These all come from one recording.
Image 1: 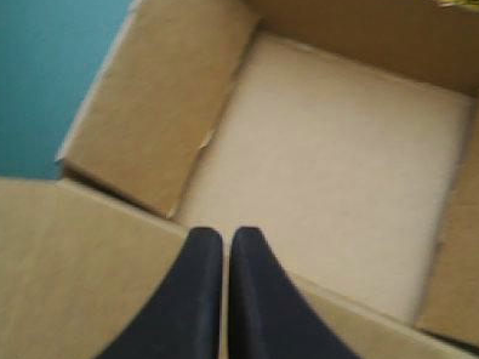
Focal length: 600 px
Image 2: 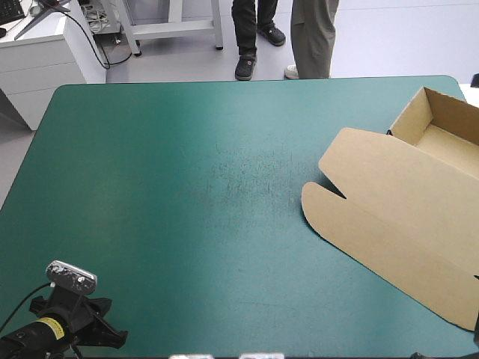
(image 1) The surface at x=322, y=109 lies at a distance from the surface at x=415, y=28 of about 98 mm.
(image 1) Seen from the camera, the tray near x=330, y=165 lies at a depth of 448 mm.
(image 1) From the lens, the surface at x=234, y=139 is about 458 mm away.
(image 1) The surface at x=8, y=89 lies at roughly 487 mm from the camera.
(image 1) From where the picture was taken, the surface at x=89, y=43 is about 494 mm away.
